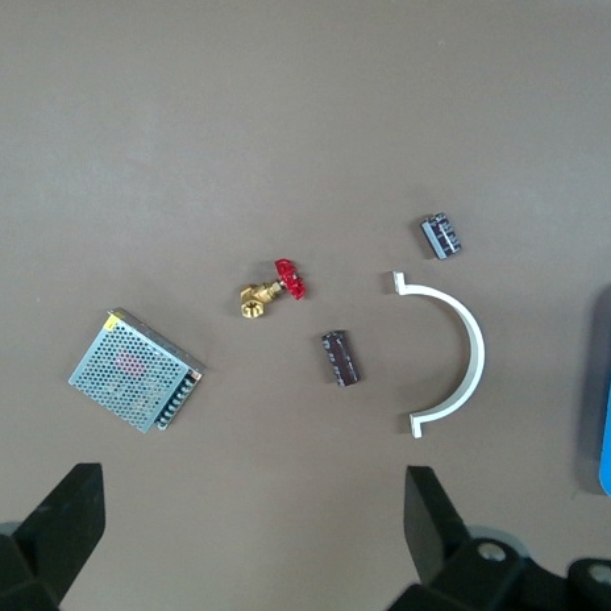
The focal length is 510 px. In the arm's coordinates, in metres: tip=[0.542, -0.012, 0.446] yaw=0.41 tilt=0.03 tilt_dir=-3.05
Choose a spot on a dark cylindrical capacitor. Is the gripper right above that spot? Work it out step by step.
Dark cylindrical capacitor: at (336, 344)
Spot straight below the gripper: (287, 321)
Error right in the picture ~ 0.057 m
Error up in the picture ~ -0.025 m
Picture right, in the arm's axes = (cos(yaw), sin(yaw)) = (cos(0.41), sin(0.41)) = (0.917, 0.399)
Picture up, in the arm's axes = (-sin(yaw), cos(yaw)) = (-0.399, 0.917)
Move = error right * picture right + error up * picture up = 0.057 * (0.917, 0.399) + (-0.025) * (-0.399, 0.917) = (0.062, 0.000) m
Target = tip + move = (0.542, -0.012) + (0.062, 0.000) = (0.604, -0.012) m
Distance to move = sqrt(0.062**2 + 0.000**2) = 0.062 m
Lined up (within 0.02 m)? 0.062 >= 0.02, so no
